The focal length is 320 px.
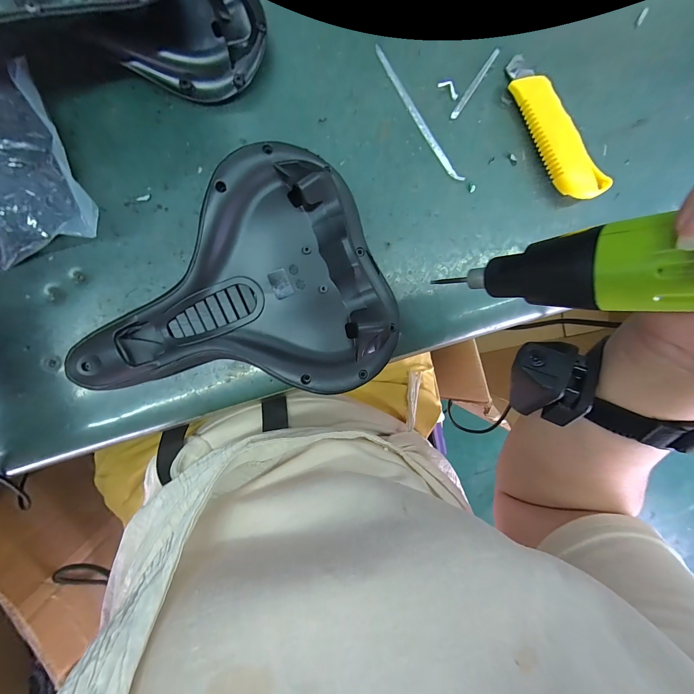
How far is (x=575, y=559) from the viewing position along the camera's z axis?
20.3 centimetres

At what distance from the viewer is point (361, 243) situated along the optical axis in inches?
9.99

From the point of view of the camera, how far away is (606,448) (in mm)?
201

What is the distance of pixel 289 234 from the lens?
0.242 metres

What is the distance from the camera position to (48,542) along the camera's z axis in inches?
14.44

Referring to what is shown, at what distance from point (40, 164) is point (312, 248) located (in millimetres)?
221

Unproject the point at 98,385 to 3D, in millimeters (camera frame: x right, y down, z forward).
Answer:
(-194, 30, 248)

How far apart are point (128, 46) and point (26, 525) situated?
0.488 meters

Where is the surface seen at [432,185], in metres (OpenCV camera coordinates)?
(0.083, -0.157, 0.308)

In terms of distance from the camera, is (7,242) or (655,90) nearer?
(7,242)

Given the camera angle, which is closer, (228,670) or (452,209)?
(228,670)

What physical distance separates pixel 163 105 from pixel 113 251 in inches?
5.25

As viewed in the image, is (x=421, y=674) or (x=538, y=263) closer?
(x=421, y=674)

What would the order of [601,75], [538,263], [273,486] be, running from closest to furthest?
[538,263] < [273,486] < [601,75]

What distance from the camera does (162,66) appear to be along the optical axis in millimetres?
260

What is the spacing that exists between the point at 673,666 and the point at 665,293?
14.6cm

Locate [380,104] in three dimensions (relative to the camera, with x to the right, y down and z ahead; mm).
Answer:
(31, -228, 298)

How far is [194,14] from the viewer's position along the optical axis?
0.254 m

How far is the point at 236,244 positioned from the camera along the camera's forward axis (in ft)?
0.765

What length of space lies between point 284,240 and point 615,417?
0.245m

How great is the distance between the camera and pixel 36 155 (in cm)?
24.5

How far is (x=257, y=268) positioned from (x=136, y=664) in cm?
21.5

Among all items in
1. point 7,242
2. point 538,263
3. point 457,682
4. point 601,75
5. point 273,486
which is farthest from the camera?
point 601,75
